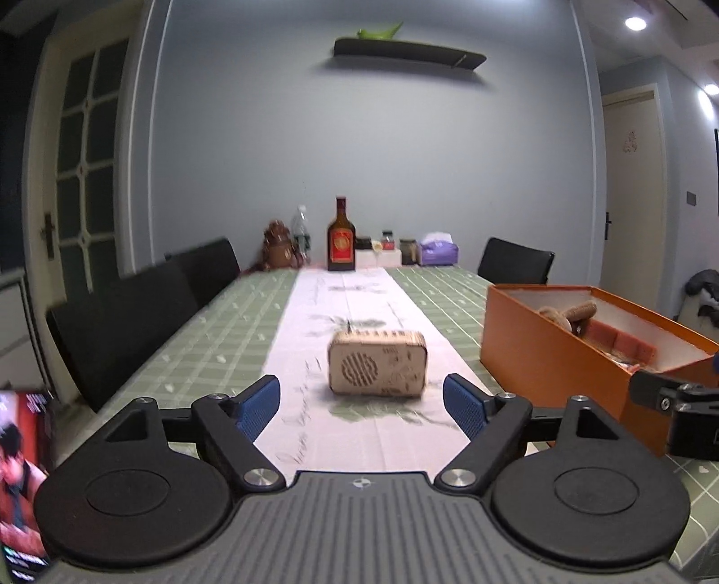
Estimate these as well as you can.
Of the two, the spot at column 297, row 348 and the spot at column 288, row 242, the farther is the spot at column 288, row 242.
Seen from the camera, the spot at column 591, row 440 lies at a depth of 6.2 centimetres.
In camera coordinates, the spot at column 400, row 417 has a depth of 35.4 centimetres.
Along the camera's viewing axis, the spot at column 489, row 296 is 45.4 centimetres out.
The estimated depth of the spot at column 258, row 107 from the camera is 110.0 centimetres.
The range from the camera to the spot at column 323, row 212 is 123.6 centimetres.
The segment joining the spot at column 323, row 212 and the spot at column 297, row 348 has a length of 81.7 centimetres.
